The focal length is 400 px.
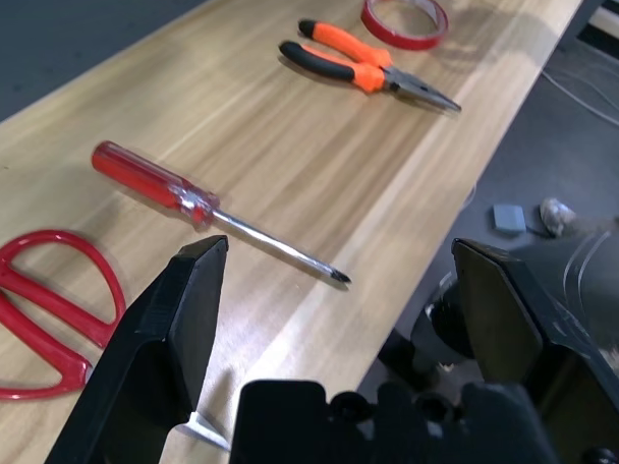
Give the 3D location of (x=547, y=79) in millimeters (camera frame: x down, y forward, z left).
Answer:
(-533, 1373, -829)

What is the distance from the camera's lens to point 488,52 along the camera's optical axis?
1.291 feet

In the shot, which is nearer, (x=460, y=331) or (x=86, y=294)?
(x=86, y=294)

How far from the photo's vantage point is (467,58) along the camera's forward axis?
383 mm

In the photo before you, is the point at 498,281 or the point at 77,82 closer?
the point at 498,281

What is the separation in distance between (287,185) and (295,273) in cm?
6.6

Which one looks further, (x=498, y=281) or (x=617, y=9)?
(x=617, y=9)

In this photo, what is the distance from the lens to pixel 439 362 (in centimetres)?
60.5

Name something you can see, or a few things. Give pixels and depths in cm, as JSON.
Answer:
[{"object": "red-handled scissors", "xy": [58, 306], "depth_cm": 21.6}]

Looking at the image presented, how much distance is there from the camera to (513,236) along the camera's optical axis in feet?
3.392

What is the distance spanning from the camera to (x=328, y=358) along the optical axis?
0.747 ft

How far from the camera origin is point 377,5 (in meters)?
0.403

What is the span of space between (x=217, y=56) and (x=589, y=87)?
154.4 cm

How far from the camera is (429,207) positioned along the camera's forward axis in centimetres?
28.9

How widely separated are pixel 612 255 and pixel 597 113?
1303mm

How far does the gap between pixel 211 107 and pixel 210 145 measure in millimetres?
37

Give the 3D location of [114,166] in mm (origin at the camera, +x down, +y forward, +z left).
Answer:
(-42, 250, 123)

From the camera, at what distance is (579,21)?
1.461 metres
